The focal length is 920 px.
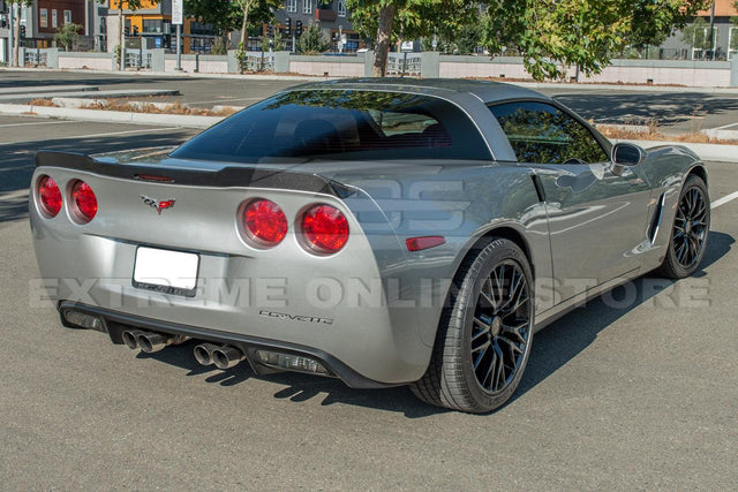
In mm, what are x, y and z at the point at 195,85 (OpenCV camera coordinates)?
(-7441, -6872, 39531)

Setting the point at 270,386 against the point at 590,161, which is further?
the point at 590,161

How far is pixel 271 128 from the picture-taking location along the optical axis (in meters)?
4.55

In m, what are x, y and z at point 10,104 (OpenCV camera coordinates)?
(-9.19, -3.64, 23.66)

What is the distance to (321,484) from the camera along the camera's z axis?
10.9 feet

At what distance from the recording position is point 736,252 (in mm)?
7609

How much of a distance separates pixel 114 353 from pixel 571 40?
15231mm

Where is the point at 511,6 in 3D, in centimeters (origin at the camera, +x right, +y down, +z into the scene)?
(287, -484, 1859)

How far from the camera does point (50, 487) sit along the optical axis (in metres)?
3.25

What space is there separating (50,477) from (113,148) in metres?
12.4

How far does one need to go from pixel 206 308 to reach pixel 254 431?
575 mm

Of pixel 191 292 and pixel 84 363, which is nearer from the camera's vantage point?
pixel 191 292

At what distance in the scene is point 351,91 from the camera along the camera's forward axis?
4910 millimetres

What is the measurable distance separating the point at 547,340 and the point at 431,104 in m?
1.52

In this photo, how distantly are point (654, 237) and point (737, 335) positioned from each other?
809 mm

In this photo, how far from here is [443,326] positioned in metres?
3.75

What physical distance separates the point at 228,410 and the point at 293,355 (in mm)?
677

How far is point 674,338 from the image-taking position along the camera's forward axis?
526cm

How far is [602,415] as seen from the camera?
403cm

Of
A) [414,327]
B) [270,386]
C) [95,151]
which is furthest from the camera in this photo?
[95,151]

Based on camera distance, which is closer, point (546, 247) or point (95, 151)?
point (546, 247)

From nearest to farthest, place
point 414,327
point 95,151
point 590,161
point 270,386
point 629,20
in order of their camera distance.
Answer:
point 414,327 → point 270,386 → point 590,161 → point 95,151 → point 629,20

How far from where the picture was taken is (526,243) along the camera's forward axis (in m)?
4.28
